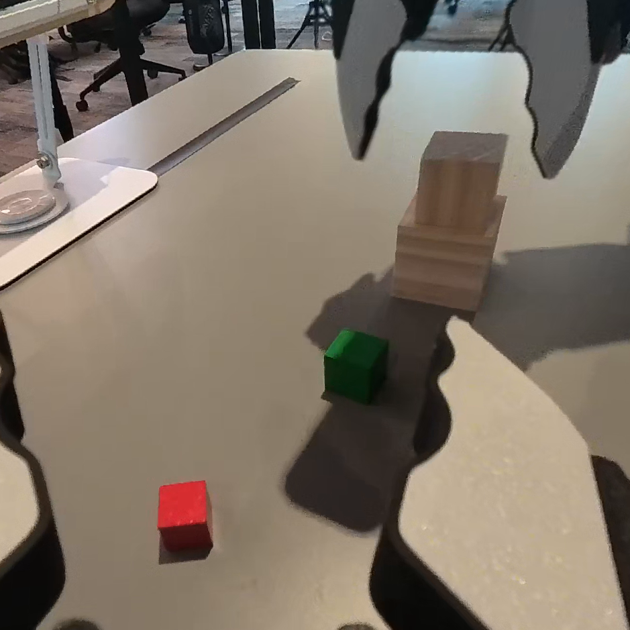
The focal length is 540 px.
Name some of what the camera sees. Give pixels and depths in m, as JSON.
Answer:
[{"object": "grey table", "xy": [207, 260], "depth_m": 0.400}, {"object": "big plain wooden cube", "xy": [443, 257], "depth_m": 0.330}, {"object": "green cube", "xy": [355, 363], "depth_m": 0.273}, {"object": "white base plate", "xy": [19, 222], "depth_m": 0.441}, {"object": "red cube", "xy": [184, 514], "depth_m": 0.210}, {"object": "smaller plain wooden cube", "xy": [461, 177], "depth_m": 0.305}]

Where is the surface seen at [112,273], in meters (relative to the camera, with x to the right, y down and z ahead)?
(-0.156, -0.030, 0.388)

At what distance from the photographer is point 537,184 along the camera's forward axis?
18.55 inches

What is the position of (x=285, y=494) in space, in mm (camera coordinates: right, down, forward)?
(-16, 82, 241)

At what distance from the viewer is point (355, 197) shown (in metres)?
0.468

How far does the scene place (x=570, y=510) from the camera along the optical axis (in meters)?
0.081

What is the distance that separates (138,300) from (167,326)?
0.039 meters

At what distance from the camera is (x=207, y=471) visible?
250mm

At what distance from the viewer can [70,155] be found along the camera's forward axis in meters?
0.579

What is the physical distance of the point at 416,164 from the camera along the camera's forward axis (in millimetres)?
515

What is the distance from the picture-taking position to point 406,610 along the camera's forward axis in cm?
7.2

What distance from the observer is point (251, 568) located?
213mm
